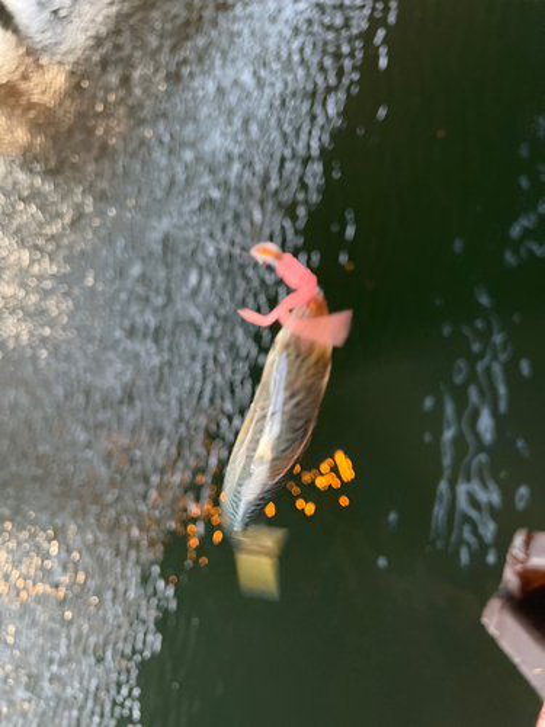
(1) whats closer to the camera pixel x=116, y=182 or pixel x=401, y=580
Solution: pixel x=401, y=580
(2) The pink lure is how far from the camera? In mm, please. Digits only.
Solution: 266
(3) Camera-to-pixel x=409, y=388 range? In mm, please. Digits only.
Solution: 254
